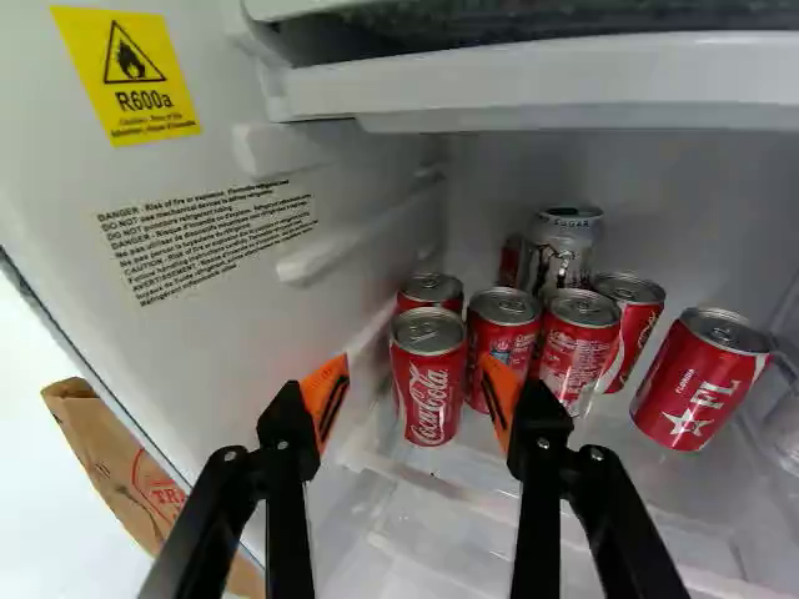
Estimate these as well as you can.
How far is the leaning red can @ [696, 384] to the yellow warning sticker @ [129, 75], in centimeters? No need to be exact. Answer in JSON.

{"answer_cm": 33}

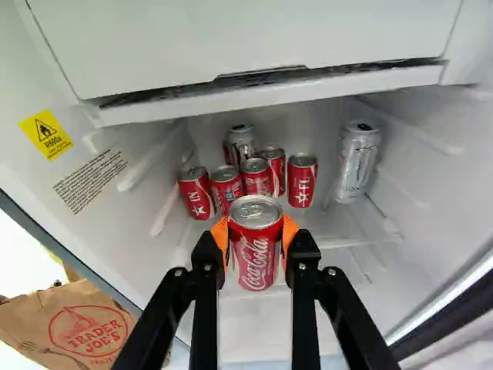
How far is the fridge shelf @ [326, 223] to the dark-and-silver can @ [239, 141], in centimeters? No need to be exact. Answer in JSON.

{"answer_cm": 35}

